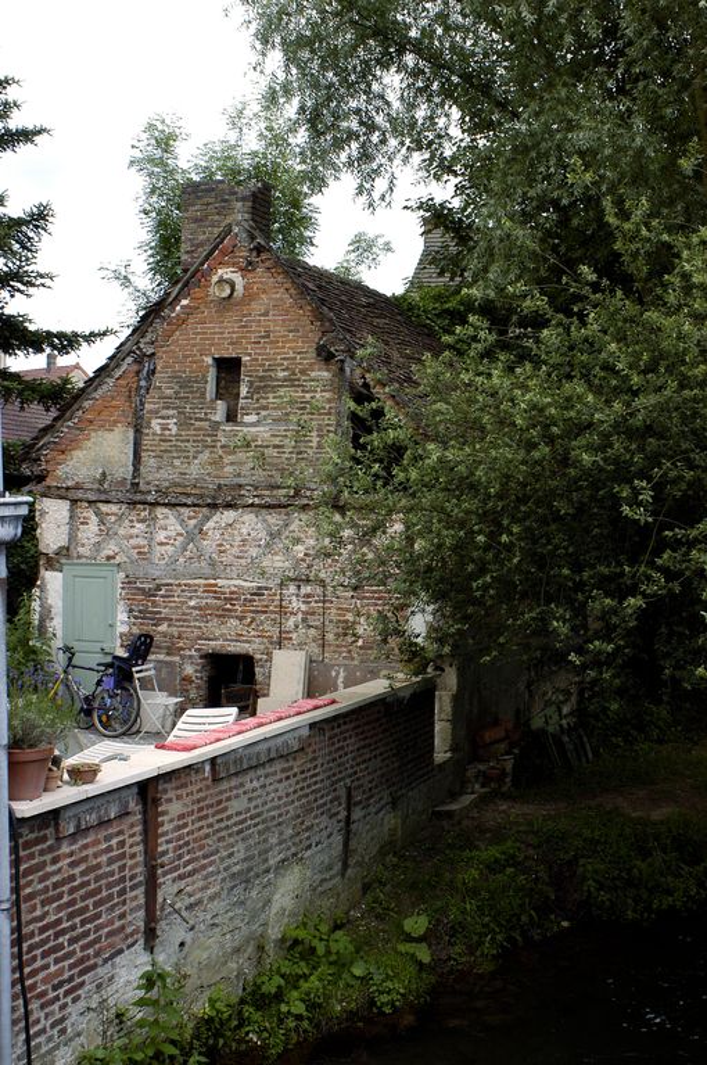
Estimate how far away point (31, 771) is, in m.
6.21
